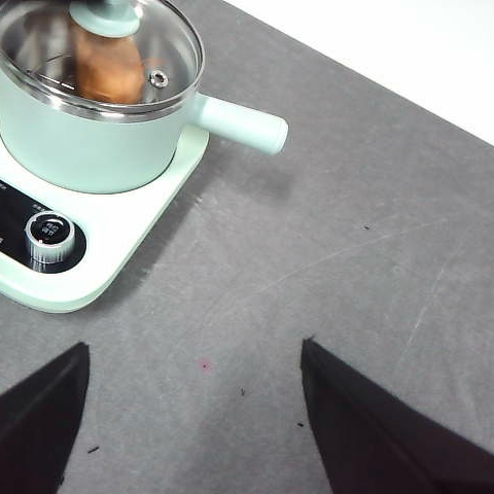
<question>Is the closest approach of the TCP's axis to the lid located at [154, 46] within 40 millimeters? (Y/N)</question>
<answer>N</answer>
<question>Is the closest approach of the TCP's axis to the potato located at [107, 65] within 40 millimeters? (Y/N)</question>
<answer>N</answer>
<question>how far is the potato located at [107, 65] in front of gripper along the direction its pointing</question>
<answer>Around 0.266 meters</answer>
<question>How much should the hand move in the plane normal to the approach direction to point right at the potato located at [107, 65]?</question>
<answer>Left 0.065 meters / up 0.072 meters</answer>
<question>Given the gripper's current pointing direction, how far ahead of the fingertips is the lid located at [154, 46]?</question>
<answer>Around 0.305 meters</answer>
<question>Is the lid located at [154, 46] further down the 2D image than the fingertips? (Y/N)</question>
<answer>N</answer>
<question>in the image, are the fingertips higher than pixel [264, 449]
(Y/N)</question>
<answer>Y</answer>
